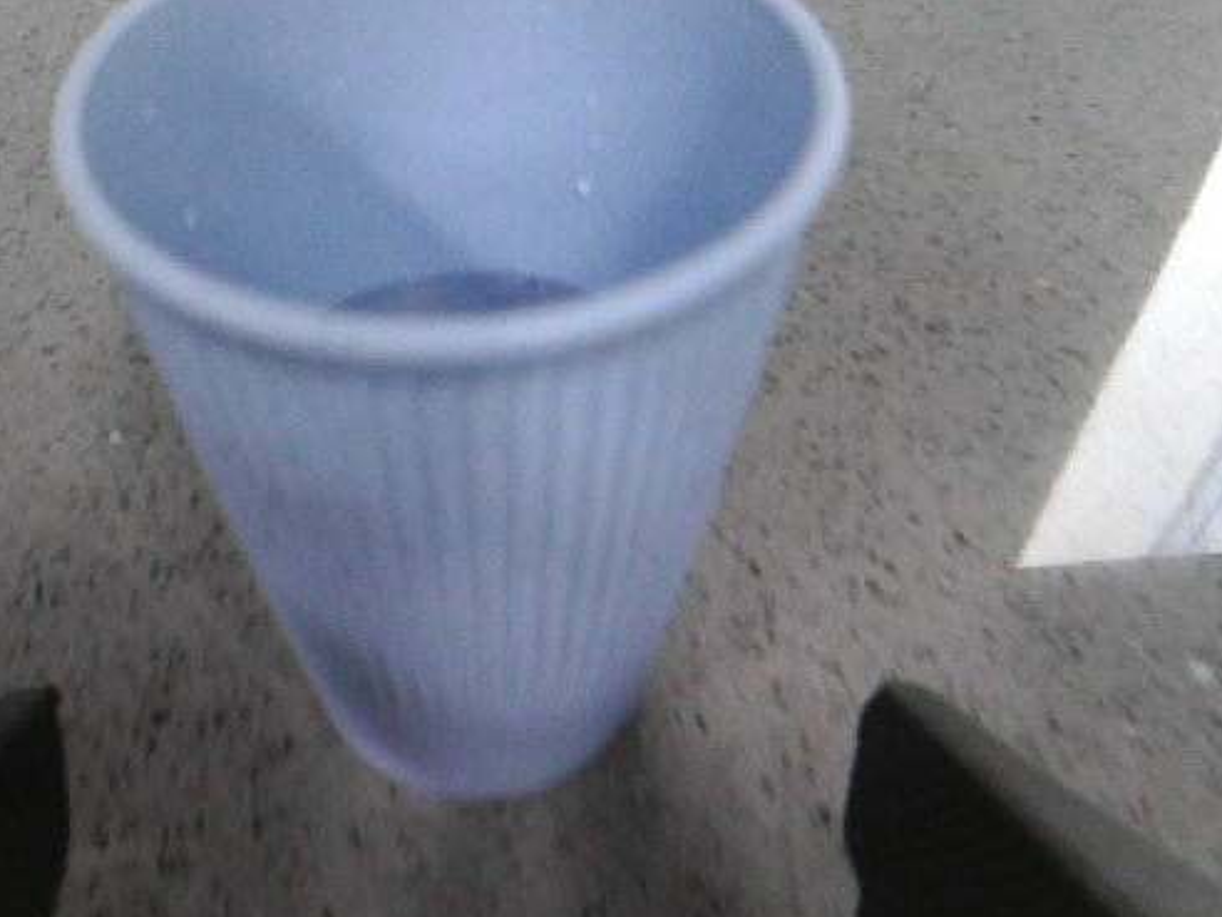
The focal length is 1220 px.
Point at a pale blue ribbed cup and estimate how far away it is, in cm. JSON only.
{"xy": [448, 185], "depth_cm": 17.6}
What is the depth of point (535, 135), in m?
0.169
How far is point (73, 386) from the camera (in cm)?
25.5
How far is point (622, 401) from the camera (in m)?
0.113
